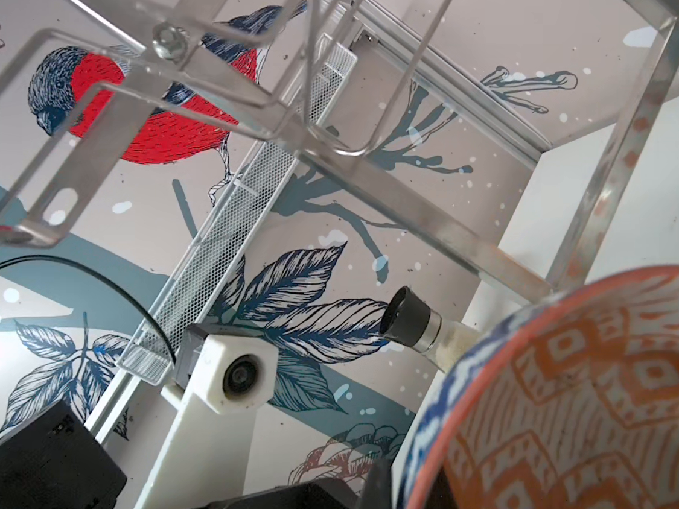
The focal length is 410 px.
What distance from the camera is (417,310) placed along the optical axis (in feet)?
1.473

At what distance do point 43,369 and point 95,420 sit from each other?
102mm

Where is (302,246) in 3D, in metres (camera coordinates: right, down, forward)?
(-0.050, -0.011, 0.633)

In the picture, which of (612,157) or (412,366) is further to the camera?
(412,366)

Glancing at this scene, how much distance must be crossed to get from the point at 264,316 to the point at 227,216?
0.484ft

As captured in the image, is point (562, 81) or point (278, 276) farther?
point (278, 276)

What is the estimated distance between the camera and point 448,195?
0.654 m

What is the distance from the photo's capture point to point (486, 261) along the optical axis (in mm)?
163

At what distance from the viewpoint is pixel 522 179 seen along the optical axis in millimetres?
665

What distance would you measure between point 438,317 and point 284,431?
310 mm

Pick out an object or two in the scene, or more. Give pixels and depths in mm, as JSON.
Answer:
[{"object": "bowl", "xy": [644, 440], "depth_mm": 114}]

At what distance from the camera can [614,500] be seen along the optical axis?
117 mm

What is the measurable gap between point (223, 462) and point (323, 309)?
417 millimetres

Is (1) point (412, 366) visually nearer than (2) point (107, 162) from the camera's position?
No

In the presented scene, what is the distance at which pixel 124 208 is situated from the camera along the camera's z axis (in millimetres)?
612

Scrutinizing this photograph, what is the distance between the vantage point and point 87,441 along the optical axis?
252 mm

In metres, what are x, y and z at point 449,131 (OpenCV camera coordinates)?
(0.186, -0.192, 0.654)

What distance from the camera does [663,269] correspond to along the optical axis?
8.0 centimetres
